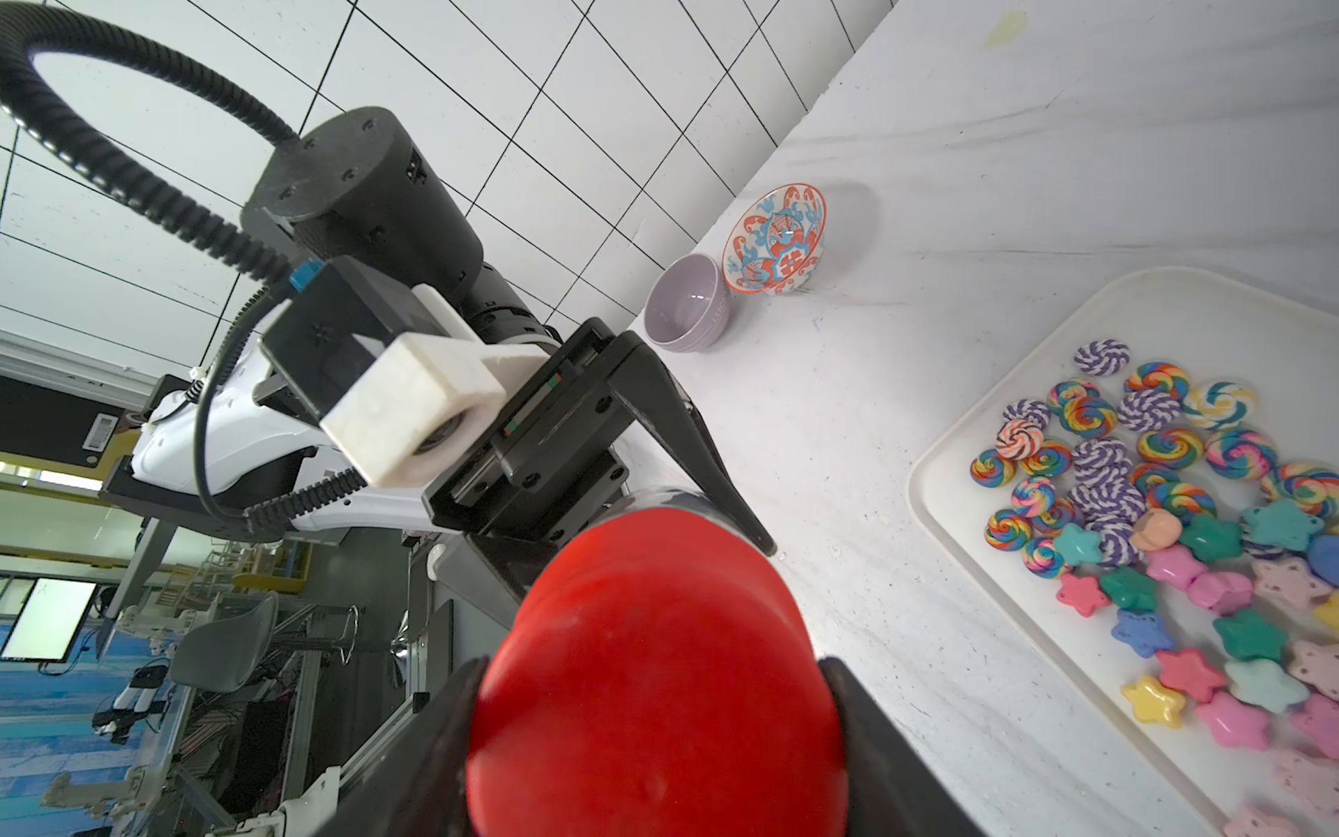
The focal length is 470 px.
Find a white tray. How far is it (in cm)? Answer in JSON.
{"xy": [1192, 318], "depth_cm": 29.1}
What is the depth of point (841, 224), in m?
0.505
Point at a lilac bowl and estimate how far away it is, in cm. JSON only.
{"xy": [690, 294], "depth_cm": 58.8}
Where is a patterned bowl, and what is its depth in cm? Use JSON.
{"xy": [774, 248], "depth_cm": 54.2}
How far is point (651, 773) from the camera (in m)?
0.070
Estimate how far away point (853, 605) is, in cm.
37.6
